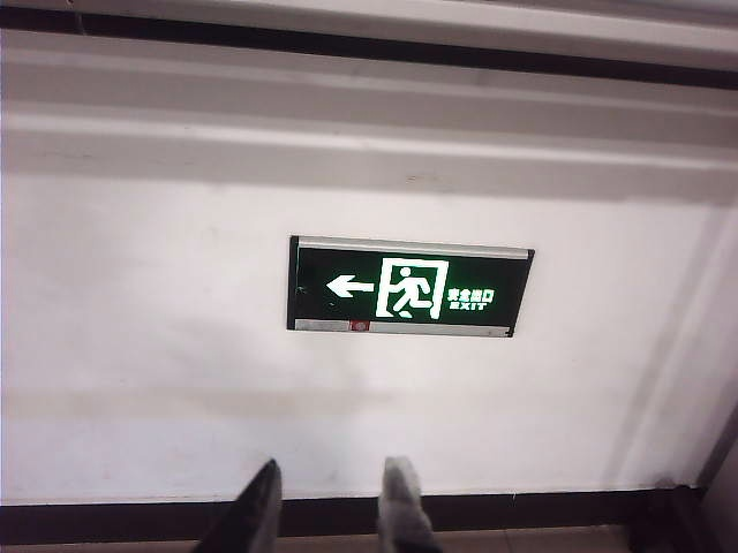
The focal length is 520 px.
From where this photo was taken, how far away is the surface at (x=82, y=263)? Report lengths in cm. Answer: about 74.9 cm
Need depth of the surface at (x=347, y=226) from the camera. Report lengths in cm. Answer: about 76.1 cm
Between the surface at (x=200, y=316) and the surface at (x=494, y=76), which is at greater depth? Answer: the surface at (x=200, y=316)
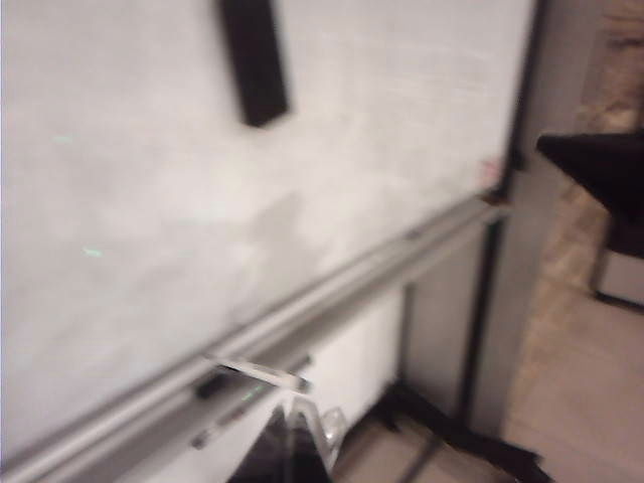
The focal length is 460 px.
From where this photo was taken, how far away is the surface at (x=103, y=394)? Report lengths in cm. Answer: about 44.0 cm
Need depth of the surface at (x=502, y=129) from the camera. Report lengths in cm. Answer: about 105.2 cm
Between the surface at (x=103, y=118) and the surface at (x=454, y=340), which is at greater depth? Answer: the surface at (x=454, y=340)
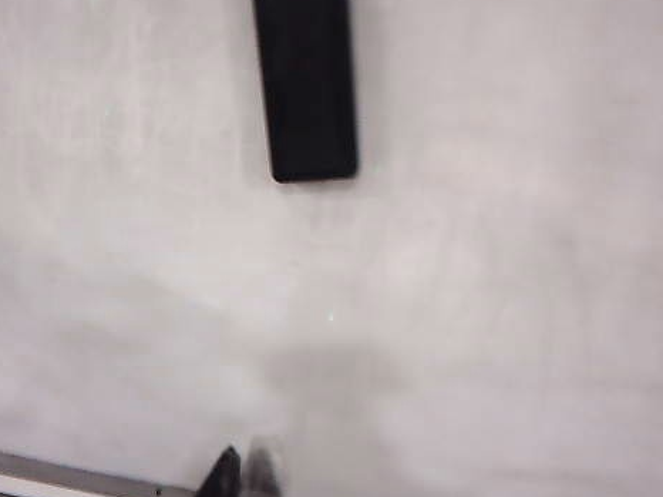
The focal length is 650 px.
From where this photo was taken, how far away is the surface at (x=382, y=141)? Report lengths in cm. Answer: about 36.8 cm
Need depth of the surface at (x=609, y=56) from the camera. Report lengths in cm. Answer: about 34.0 cm
